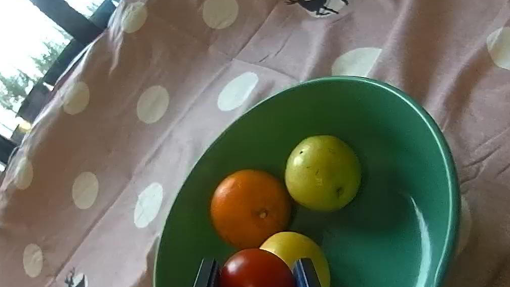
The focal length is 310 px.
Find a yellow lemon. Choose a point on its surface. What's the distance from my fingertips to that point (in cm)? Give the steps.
Where the fingertips would meet: pixel (259, 273), depth ≈ 12.9 cm
Yellow lemon: pixel (300, 245), depth ≈ 18.9 cm
Ahead = object depth - fingertip depth = 18.9 - 12.9 = 6.0 cm
Right of the fingertips ≈ 2.6 cm
Down from the fingertips ≈ 0.0 cm
Total distance = sqrt(ahead^2 + right^2 + down^2) = sqrt(6.0^2 + 2.6^2 + 0.0^2) = 6.5 cm
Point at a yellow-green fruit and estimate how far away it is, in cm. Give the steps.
Pixel: (322, 172)
Edges: (284, 173), (361, 173)
Apparent size = 361 - 284 = 77 px
Real size ≈ 5.4 cm
Depth = focal length * real size / apparent size = 310 * 5.4 / 77 = 21.7 cm
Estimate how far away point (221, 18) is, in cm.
47.1
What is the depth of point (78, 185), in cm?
51.2
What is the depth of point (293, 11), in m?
0.422
